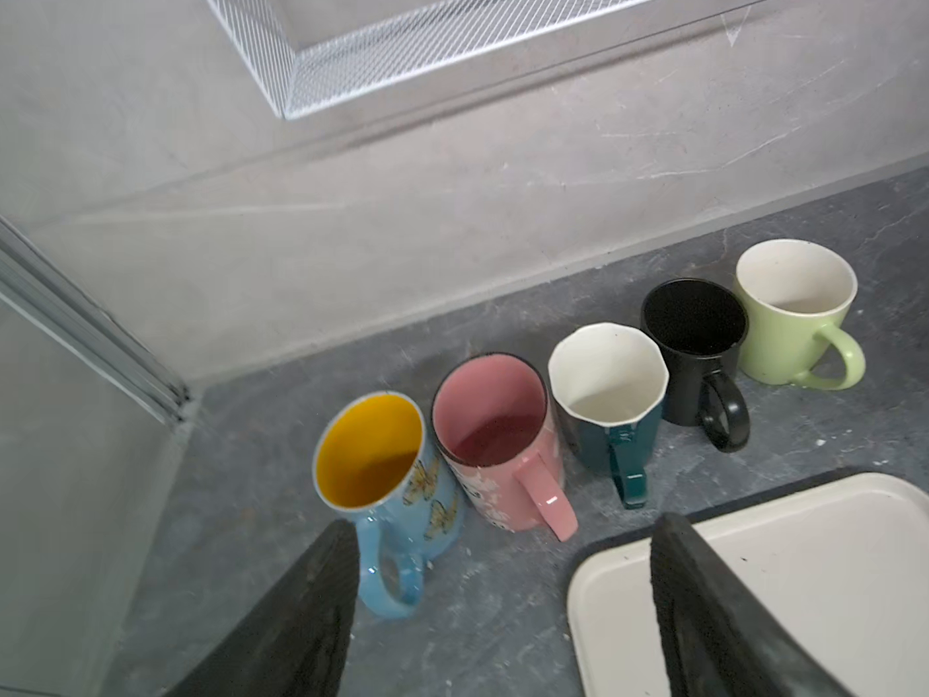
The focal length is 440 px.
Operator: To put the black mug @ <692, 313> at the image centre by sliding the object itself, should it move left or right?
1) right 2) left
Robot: 2
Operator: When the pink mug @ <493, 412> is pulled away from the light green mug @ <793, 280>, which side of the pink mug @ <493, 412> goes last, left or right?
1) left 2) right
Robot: 2
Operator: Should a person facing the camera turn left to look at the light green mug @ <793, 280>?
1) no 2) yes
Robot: 2
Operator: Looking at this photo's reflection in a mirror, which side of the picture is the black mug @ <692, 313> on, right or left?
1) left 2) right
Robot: 1
